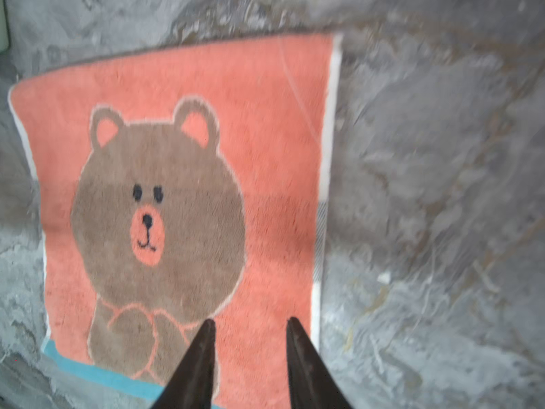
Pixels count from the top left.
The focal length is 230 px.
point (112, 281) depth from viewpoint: 18.1cm
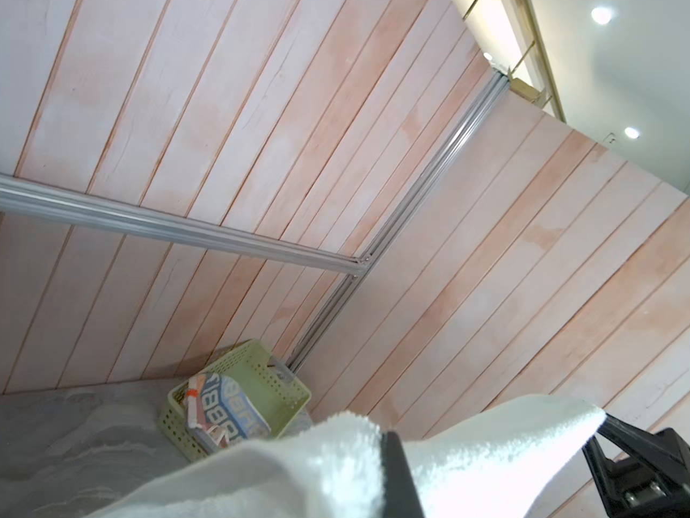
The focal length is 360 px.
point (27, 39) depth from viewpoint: 42.1cm
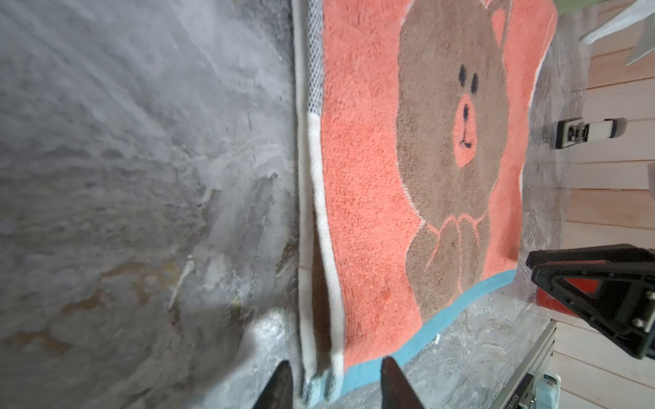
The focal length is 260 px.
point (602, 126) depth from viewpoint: 37.1cm
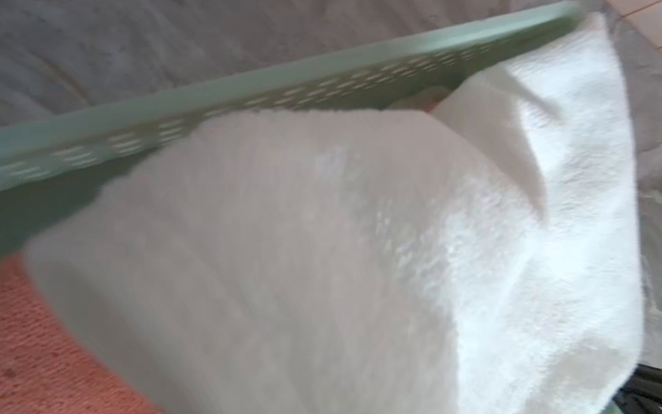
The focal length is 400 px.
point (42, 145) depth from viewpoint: 12.3cm
